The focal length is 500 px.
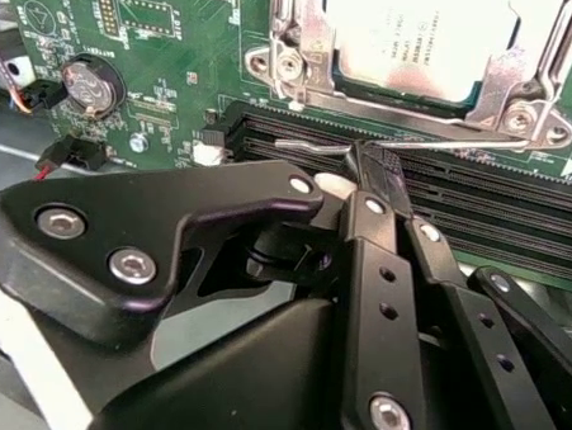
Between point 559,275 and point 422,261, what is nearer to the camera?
point 422,261

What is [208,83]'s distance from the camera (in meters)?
0.176

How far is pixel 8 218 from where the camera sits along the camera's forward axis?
0.073m

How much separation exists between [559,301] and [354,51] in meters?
0.122

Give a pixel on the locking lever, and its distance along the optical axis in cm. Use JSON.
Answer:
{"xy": [467, 141], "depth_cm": 14.9}

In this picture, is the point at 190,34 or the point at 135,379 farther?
the point at 190,34

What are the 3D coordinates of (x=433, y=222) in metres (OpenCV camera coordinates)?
(0.053, 0.003, 0.176)

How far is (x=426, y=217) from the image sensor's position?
17.6 centimetres

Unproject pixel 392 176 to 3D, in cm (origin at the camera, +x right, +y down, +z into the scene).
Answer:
(3.1, -1.1, 14.5)

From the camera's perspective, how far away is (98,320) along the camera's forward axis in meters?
0.071

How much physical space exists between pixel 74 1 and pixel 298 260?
12.6 cm

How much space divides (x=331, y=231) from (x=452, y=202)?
0.070 m

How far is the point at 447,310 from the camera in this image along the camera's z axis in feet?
0.322

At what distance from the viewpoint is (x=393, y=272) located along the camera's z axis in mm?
96

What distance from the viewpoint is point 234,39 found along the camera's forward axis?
161 millimetres

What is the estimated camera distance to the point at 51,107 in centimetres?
20.0

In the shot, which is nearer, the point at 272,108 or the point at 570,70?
the point at 570,70

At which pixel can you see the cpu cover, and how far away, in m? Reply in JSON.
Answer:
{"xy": [302, 33], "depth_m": 0.143}

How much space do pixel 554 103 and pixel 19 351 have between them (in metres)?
0.136
